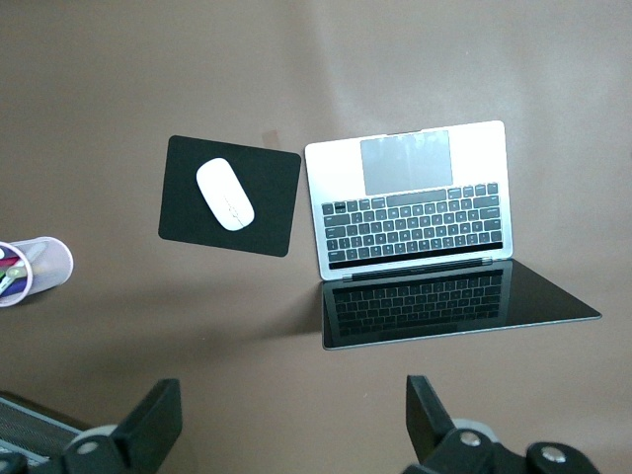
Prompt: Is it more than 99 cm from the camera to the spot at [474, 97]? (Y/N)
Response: N

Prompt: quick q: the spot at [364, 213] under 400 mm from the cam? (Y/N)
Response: N

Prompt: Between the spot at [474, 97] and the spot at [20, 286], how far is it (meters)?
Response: 0.72 m

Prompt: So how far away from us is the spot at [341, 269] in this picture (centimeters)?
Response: 60 cm

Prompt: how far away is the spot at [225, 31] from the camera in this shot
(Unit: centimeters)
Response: 57 cm

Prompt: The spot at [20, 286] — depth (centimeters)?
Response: 54 cm

